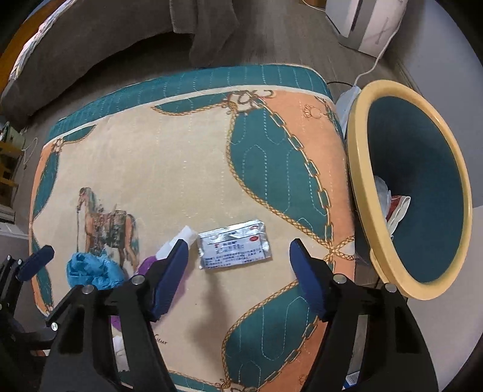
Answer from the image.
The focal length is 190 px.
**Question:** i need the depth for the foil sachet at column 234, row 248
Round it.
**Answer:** Approximately 14 cm.

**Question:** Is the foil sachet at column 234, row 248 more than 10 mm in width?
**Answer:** Yes

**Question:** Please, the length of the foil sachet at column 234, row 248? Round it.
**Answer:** close to 5 cm

